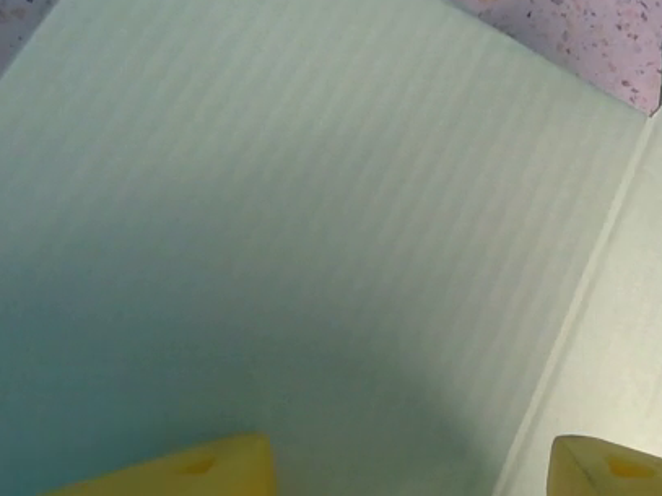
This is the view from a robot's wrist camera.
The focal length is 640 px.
How far into the scene is the spot at (153,395), counting from the camera?
97 millimetres
Depth reading at the spot at (298,8)?
113 millimetres
Not the pixel distance, the real one: how far is the spot at (581,182) from the spot at (340,295)?
48 millimetres
How much more depth does the spot at (340,295) have than the spot at (181,467)?
22 millimetres
